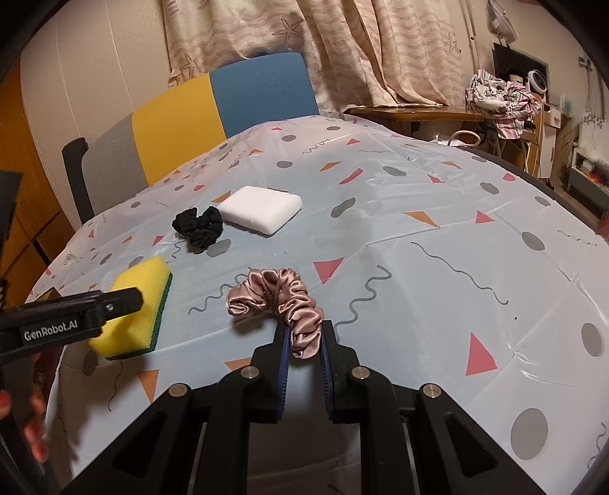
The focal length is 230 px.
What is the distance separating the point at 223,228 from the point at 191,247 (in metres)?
0.047

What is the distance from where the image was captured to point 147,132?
0.690 meters

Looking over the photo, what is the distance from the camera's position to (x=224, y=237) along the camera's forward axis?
260 millimetres

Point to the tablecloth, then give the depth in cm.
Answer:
(437, 266), 16.0 cm

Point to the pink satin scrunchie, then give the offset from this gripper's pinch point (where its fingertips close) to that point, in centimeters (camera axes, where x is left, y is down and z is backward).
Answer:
[275,298], offset (1.6, -1.8, 0.1)

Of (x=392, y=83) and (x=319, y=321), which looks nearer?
(x=319, y=321)

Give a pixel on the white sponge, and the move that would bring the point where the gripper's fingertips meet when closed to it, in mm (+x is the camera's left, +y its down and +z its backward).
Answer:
(260,209), offset (47, -99, -121)

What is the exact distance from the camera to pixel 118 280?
0.653 feet

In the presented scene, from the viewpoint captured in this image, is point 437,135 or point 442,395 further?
point 437,135

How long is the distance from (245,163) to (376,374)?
400 millimetres

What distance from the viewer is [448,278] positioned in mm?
150

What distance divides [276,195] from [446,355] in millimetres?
233

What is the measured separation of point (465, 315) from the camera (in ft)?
0.407

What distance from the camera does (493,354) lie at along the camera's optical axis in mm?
98

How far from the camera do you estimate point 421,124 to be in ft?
2.387

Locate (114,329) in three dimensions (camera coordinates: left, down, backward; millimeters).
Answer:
(150, 51, -137)

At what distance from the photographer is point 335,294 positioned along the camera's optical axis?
6.50 inches

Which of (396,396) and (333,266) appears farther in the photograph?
(333,266)

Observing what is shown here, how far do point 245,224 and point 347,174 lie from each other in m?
0.158

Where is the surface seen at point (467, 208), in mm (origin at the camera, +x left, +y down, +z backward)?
(-184, -64, -207)

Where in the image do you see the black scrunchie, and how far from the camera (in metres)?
(198, 224), 0.243 metres
